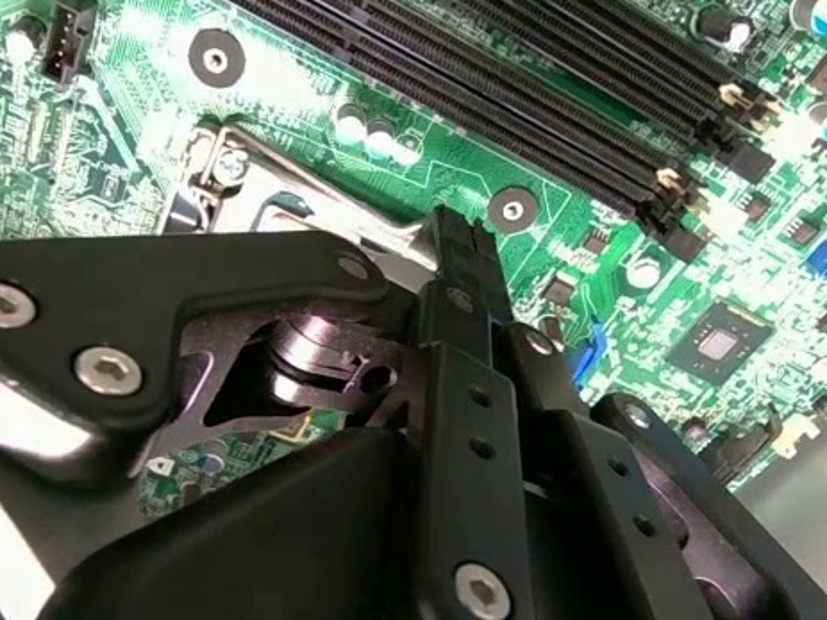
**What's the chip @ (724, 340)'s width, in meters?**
0.021 meters

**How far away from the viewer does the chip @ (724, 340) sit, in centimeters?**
19.4 centimeters

